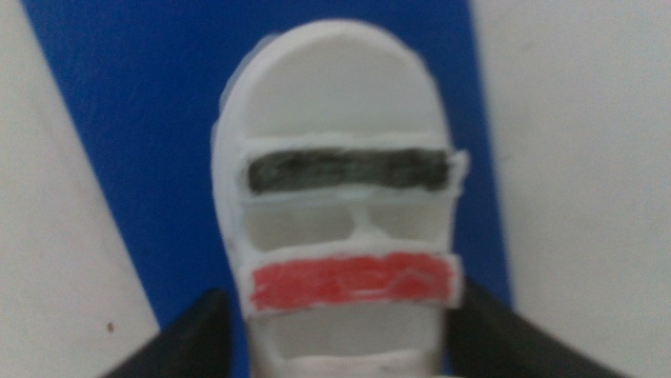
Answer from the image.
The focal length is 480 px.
<question>closer one? the shoe at pixel (x=341, y=138) / the point at (x=539, y=354)</question>
<answer>Depth-wise, of the shoe at pixel (x=341, y=138) and the point at (x=539, y=354), the nearer is the point at (x=539, y=354).</answer>
<question>Depth estimate for the mat at pixel (x=137, y=126), please.</question>
<answer>Seen from the camera, the mat at pixel (x=137, y=126) lies at a depth of 0.128 m.</answer>
<question>Quick one: depth of the point at (x=59, y=20)?</question>
<answer>In camera coordinates, the point at (x=59, y=20) has a depth of 0.119 m.</answer>
